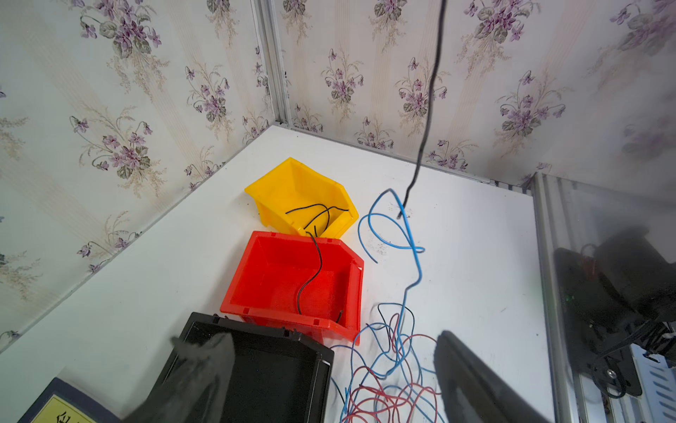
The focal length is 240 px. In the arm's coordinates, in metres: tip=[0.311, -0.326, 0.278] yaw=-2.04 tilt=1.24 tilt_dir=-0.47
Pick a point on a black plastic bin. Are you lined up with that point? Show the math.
Black plastic bin: at (264, 331)
Spot straight below the gripper: (336, 416)
Offset right in the picture ≈ -0.084 m
Offset up in the picture ≈ 0.068 m
Picture right, in the arm's axes = (cos(yaw), sin(yaw)) = (cos(-2.04), sin(-2.04)) = (-0.452, -0.892)
Picture up, in the arm's axes = (-sin(yaw), cos(yaw)) = (0.892, -0.452)
Move = offset right * picture right + offset up * picture up = -0.084 * (-0.452, -0.892) + 0.068 * (0.892, -0.452) = (0.099, 0.044) m
New position = tip + move = (0.311, -0.326) + (0.099, 0.044) = (0.410, -0.282) m
Distance to move = sqrt(0.099^2 + 0.044^2) = 0.108 m
Lined up (within 0.02 m)? 0.108 >= 0.02, so no
